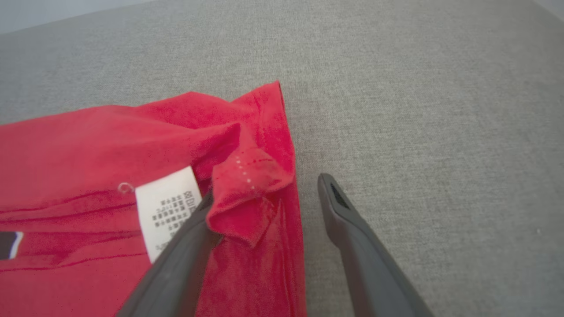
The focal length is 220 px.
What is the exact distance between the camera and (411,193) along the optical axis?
104 millimetres

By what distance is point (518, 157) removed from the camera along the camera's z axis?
0.359 feet

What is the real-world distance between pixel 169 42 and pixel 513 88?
0.840 feet

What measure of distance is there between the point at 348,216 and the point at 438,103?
0.332 feet

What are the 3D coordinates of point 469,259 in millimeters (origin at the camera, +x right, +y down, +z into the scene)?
(81, 37, 90)

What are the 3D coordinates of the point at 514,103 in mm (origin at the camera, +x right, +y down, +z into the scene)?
(143, -44, 126)

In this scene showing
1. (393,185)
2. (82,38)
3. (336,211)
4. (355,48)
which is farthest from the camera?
(82,38)

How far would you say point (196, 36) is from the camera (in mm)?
181

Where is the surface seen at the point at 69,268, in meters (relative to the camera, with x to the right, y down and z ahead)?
(-0.103, 0.046, 0.100)

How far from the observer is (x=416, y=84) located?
136mm

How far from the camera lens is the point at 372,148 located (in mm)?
117

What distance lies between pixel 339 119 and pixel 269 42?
92 mm

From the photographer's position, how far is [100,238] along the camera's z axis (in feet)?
0.342

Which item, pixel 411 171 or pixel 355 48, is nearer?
pixel 411 171

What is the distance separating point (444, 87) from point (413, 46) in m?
0.045

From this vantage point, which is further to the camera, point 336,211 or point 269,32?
point 269,32

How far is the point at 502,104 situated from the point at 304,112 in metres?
0.122

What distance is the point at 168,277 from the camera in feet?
0.200

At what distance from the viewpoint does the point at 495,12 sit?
0.597ft

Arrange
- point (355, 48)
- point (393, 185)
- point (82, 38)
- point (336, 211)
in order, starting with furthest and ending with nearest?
point (82, 38) > point (355, 48) > point (393, 185) > point (336, 211)

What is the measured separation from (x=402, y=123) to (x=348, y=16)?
4.75 inches

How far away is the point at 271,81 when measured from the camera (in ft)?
0.474

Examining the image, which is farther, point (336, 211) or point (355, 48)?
point (355, 48)
